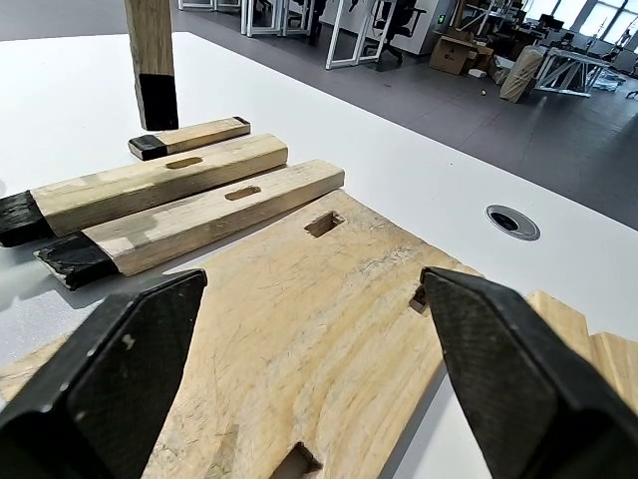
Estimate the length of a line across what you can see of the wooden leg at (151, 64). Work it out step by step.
Physical size ≈ 2.3 cm
Edge pixels: (134, 65), (172, 63)
Size in the image = √((172 - 134)² + (65 - 63)²) = 38 px
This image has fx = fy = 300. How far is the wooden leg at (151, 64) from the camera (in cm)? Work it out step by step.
Depth = focal length × physical size / size in the image = 300 × 2.3 / 38 = 18.2 cm
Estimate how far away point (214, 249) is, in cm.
21.6
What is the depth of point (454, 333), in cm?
8.1
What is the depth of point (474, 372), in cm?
7.1
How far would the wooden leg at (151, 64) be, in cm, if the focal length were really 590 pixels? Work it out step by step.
Depth = focal length × physical size / size in the image = 590 × 2.3 / 38 = 35.7 cm
